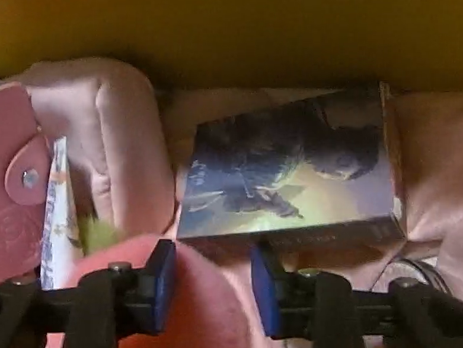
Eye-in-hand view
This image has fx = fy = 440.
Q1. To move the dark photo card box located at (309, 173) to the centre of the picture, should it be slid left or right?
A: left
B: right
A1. A

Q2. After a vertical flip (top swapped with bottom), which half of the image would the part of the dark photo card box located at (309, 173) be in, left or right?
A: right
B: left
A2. A

